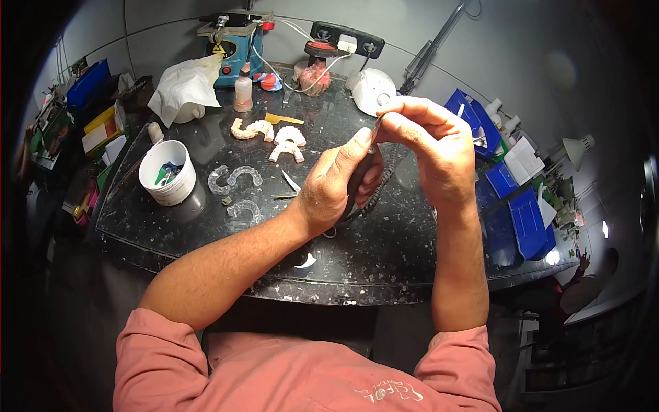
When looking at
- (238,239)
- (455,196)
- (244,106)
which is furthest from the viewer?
(244,106)

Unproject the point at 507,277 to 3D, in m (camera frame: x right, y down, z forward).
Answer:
(0.474, 0.188, 0.414)

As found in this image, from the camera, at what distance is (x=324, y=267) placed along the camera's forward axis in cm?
31.2

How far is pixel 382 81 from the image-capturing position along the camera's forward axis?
46.0 cm

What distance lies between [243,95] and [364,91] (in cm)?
28.5

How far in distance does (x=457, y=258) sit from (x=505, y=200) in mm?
549

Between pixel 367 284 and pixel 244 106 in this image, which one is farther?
pixel 244 106

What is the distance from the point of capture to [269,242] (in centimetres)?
21.3

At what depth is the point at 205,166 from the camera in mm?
321

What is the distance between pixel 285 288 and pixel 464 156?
275 mm

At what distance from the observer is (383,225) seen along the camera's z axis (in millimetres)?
370

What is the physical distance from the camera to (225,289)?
0.202 meters

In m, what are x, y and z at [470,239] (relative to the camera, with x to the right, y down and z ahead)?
(0.151, 0.034, 0.199)

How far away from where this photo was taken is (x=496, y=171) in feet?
1.721

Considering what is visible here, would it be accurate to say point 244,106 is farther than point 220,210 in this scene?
Yes

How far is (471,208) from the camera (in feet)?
0.615

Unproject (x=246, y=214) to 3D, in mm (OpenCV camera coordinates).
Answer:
(-138, 9, 310)

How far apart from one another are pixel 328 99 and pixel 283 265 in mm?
414

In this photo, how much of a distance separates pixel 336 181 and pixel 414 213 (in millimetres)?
268

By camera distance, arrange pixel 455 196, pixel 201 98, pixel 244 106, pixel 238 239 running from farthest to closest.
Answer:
pixel 244 106
pixel 201 98
pixel 238 239
pixel 455 196

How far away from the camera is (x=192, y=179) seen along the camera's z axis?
0.287 meters

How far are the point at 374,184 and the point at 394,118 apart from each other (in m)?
0.084

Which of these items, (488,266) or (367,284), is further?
(488,266)
